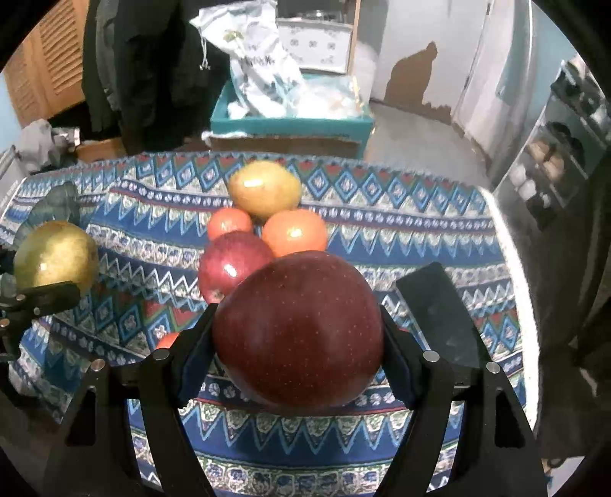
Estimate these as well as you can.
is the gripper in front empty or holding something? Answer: it's holding a dark red, round fruit between its jaws.
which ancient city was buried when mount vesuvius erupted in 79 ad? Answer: pompeii
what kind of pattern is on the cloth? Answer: rows of diamonds and zigzags
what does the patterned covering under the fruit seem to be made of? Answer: it looks like it's made of woven or printed fabric.
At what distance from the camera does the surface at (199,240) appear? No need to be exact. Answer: 25 cm
